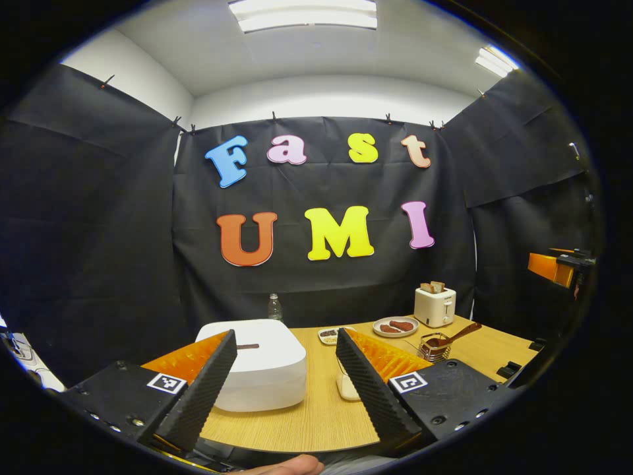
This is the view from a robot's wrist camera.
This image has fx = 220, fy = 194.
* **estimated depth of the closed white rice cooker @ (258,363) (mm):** 289
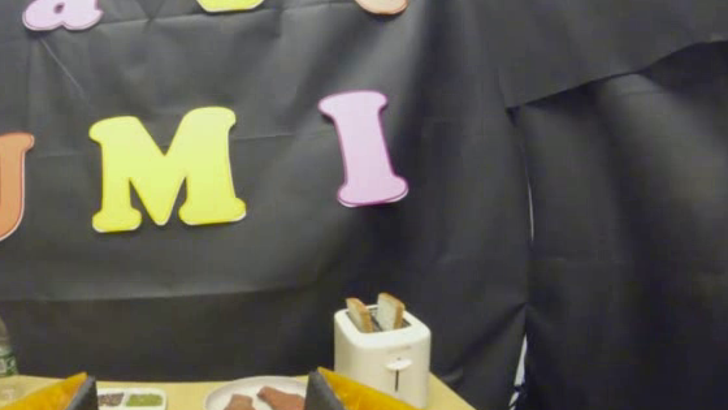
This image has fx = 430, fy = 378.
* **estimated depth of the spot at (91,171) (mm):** 809
